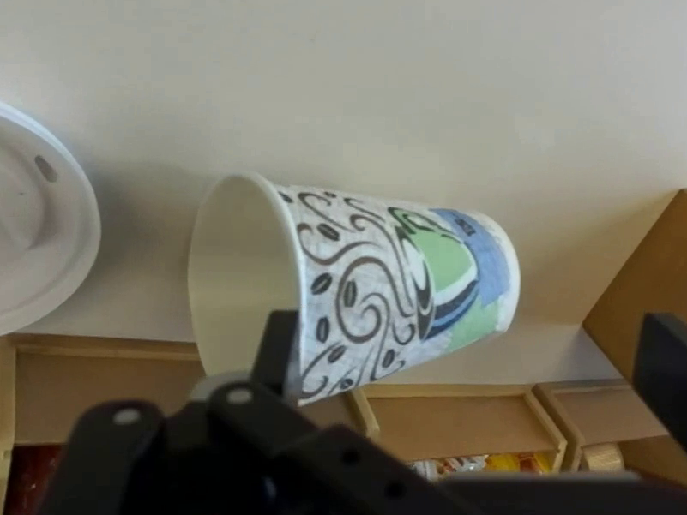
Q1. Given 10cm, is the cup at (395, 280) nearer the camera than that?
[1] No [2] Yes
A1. [1] No

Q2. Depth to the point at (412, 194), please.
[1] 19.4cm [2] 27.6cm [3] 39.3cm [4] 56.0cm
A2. [2] 27.6cm

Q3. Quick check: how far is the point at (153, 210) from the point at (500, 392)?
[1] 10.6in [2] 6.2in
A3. [1] 10.6in

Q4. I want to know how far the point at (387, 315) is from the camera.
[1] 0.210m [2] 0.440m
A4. [1] 0.210m

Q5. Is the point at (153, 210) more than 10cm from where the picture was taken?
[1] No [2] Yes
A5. [2] Yes

